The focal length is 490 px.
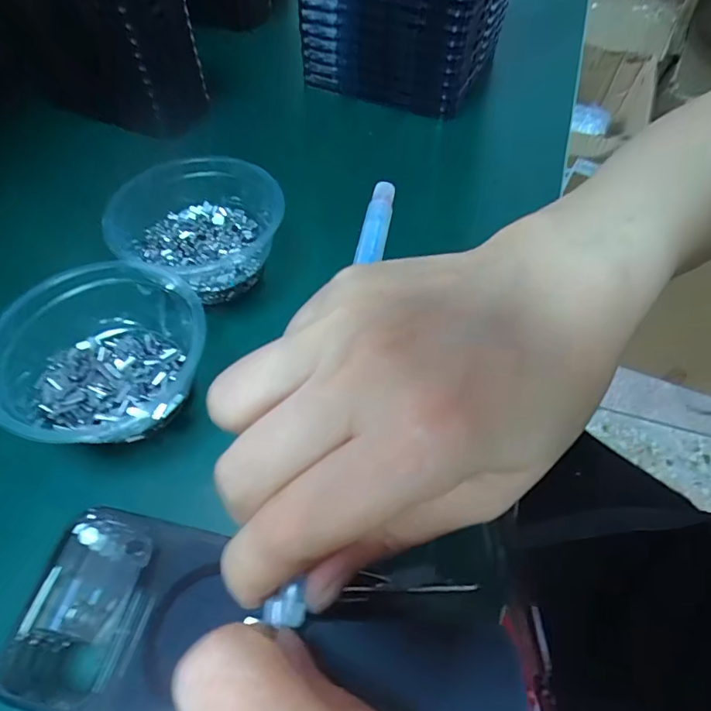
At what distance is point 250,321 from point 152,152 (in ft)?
0.861

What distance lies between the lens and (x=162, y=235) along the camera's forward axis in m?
0.340

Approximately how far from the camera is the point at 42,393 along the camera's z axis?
271 mm

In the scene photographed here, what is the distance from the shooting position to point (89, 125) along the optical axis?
47.7 centimetres

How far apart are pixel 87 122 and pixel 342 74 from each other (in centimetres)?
25.3

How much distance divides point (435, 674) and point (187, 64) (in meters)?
0.497

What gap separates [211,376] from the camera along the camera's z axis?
308 mm

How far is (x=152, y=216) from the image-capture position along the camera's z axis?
1.137ft

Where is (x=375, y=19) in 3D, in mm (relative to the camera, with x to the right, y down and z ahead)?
(18, -301, 437)

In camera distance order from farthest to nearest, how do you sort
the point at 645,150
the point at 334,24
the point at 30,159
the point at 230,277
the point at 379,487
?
1. the point at 30,159
2. the point at 334,24
3. the point at 230,277
4. the point at 645,150
5. the point at 379,487

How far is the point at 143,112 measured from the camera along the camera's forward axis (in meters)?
0.443

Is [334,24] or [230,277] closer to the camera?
[230,277]

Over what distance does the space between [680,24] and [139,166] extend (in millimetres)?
1609

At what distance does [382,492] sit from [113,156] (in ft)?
1.699

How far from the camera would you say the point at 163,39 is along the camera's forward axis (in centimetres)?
41.3

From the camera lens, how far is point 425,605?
140 mm

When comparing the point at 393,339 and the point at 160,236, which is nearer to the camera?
the point at 393,339

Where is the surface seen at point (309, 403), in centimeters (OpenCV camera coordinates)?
(-1.2, 1.2, 12.2)

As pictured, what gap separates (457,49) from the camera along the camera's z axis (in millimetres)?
421

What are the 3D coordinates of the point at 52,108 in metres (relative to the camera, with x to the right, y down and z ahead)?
(-0.289, -0.236, 0.464)

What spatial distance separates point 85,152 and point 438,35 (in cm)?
36.0

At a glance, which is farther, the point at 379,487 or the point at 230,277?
the point at 230,277

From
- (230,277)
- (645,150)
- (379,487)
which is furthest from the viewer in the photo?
(230,277)
